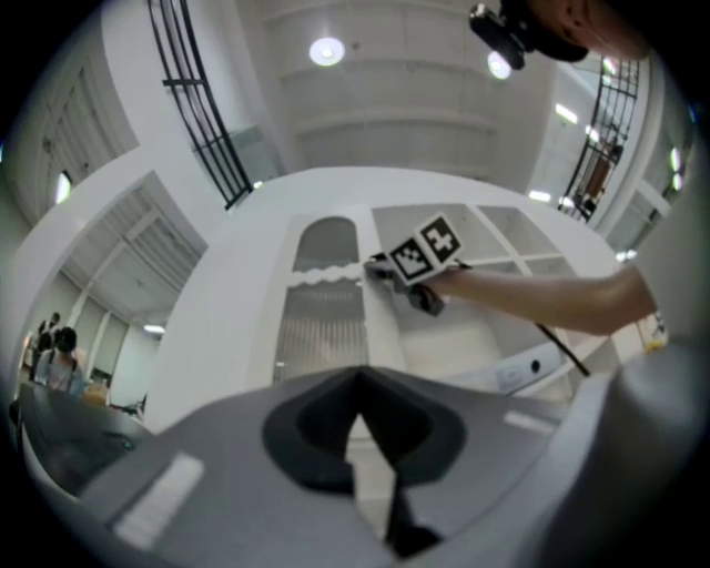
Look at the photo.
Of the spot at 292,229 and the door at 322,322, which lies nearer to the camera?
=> The door at 322,322.
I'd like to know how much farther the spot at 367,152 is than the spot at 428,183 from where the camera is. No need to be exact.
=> 2652 millimeters.
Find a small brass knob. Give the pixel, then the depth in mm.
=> Not in view.
